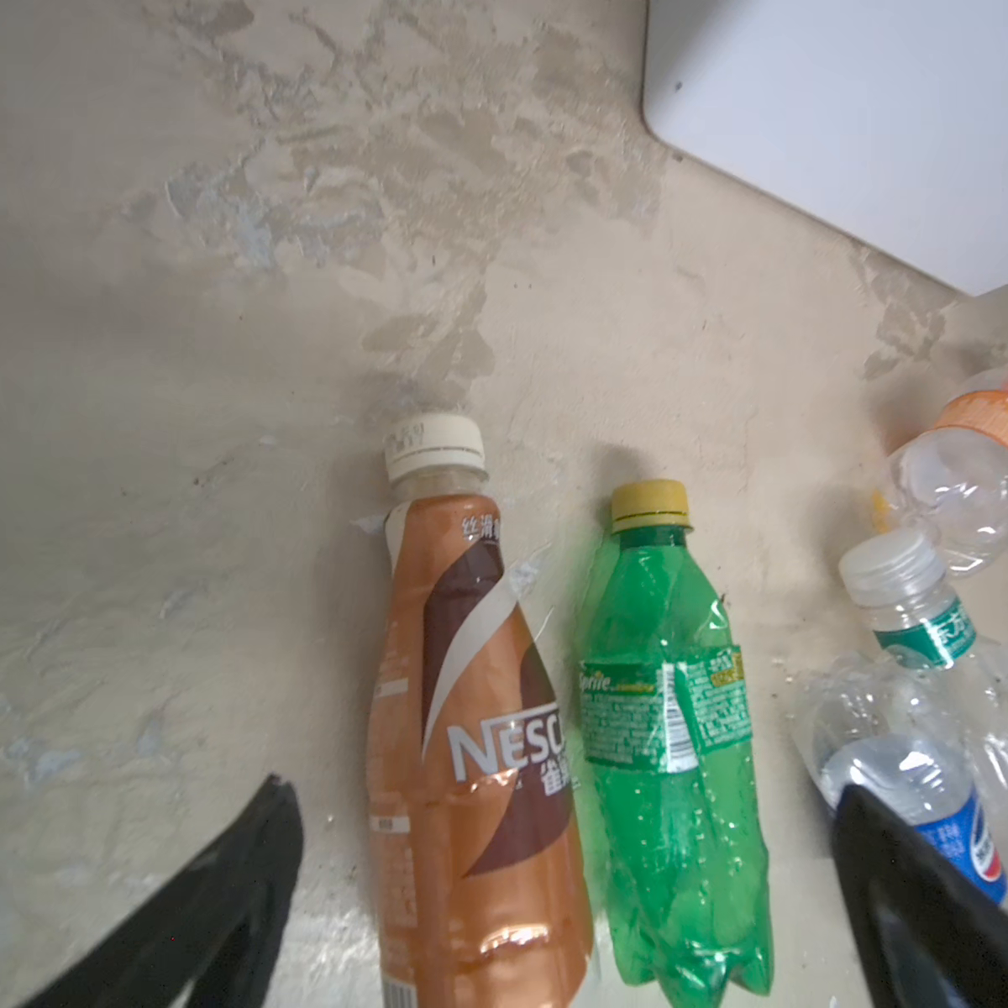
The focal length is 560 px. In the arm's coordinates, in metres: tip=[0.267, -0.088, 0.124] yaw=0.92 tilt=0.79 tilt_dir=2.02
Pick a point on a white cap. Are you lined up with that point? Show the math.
White cap: pixel (433, 438)
Where the gripper would land if lowered straight down: (470, 749)
Offset right in the picture: about -0.007 m
Offset up in the picture: about 0.082 m
Picture right, in the arm's axes = (cos(yaw), sin(yaw)) = (cos(0.92), sin(0.92)) = (0.606, 0.796)
Picture up, in the arm's axes = (-sin(yaw), cos(yaw)) = (-0.796, 0.606)
Move = offset right * picture right + offset up * picture up = -0.007 * (0.606, 0.796) + 0.082 * (-0.796, 0.606) = (-0.070, 0.044) m
Goal = tip + move = (0.267, -0.088) + (-0.070, 0.044) = (0.197, -0.044) m
Distance to move = sqrt((-0.070)^2 + 0.044^2) = 0.083 m
Lined up (within 0.02 m)? 0.083 >= 0.02, so no
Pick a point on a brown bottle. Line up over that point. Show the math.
Brown bottle: pixel (472, 810)
Where the gripper would land if lowered straight down: (470, 749)
Offset right in the picture: about 0.001 m
Offset up in the picture: about -0.013 m
Picture right, in the arm's axes = (cos(yaw), sin(yaw)) = (cos(0.92), sin(0.92)) = (0.606, 0.796)
Picture up, in the arm's axes = (-sin(yaw), cos(yaw)) = (-0.796, 0.606)
Move = offset right * picture right + offset up * picture up = 0.001 * (0.606, 0.796) + (-0.013) * (-0.796, 0.606) = (0.011, -0.007) m
Goal = tip + move = (0.267, -0.088) + (0.011, -0.007) = (0.278, -0.095) m
Distance to move = sqrt(0.011^2 + (-0.007)^2) = 0.013 m
Lined up already (within 0.02 m)? 0.013 < 0.02, so yes
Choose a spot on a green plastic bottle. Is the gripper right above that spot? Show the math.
Green plastic bottle: pixel (662, 663)
Where the gripper would land if lowered straight down: (470, 749)
Offset right in the picture: about 0.066 m
Offset up in the picture: about 0.017 m
Picture right, in the arm's axes = (cos(yaw), sin(yaw)) = (cos(0.92), sin(0.92)) = (0.606, 0.796)
Picture up, in the arm's axes = (-sin(yaw), cos(yaw)) = (-0.796, 0.606)
Move = offset right * picture right + offset up * picture up = 0.066 * (0.606, 0.796) + 0.017 * (-0.796, 0.606) = (0.026, 0.063) m
Goal = tip + move = (0.267, -0.088) + (0.026, 0.063) = (0.293, -0.025) m
Distance to move = sqrt(0.026^2 + 0.063^2) = 0.068 m
Lined up (within 0.02 m)? 0.068 >= 0.02, so no
